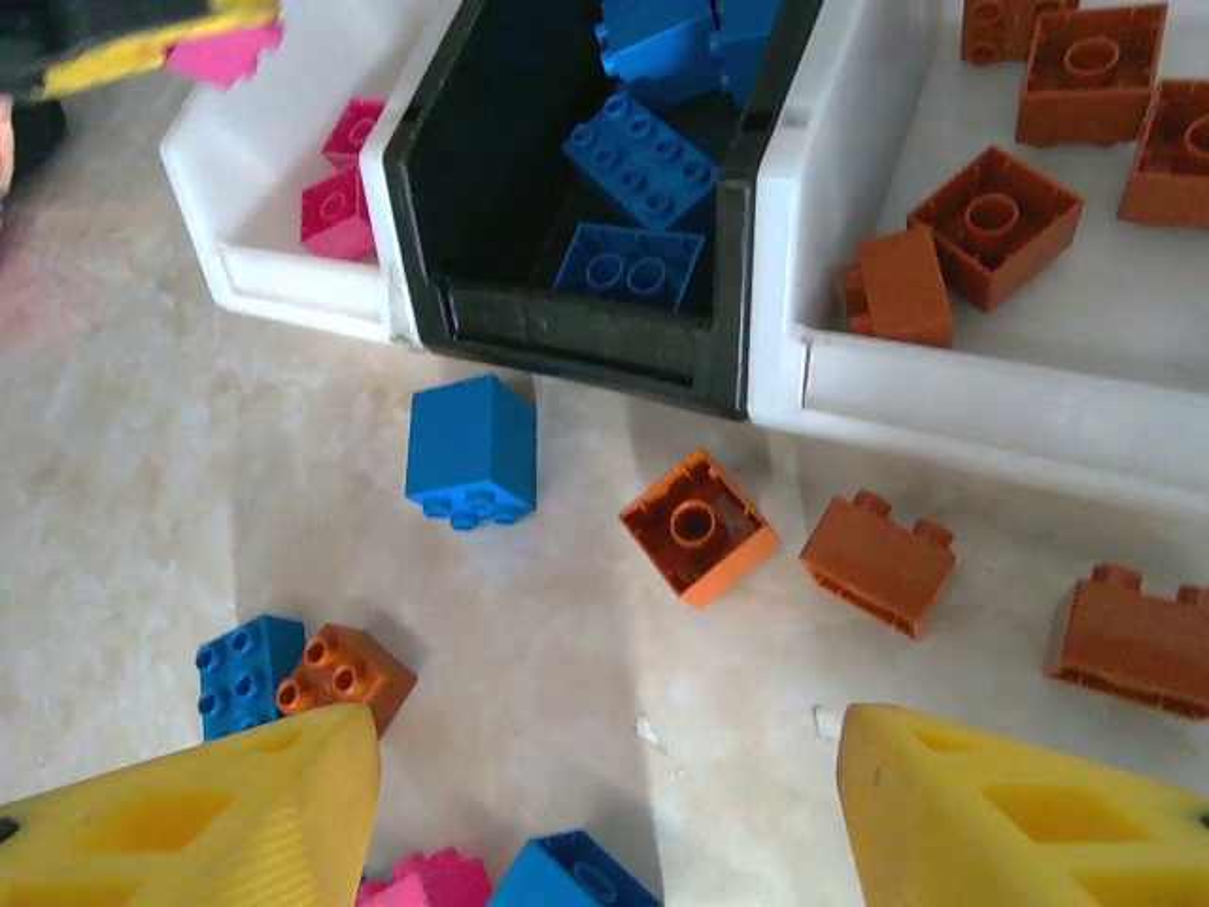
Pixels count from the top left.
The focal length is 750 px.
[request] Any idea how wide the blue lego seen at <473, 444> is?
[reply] I'd say 42 mm.
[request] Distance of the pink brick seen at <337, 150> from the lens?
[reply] Looks like 334 mm.
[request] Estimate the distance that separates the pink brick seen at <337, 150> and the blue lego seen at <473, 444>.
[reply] Estimated: 186 mm.
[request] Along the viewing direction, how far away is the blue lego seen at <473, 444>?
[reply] Looks like 236 mm.
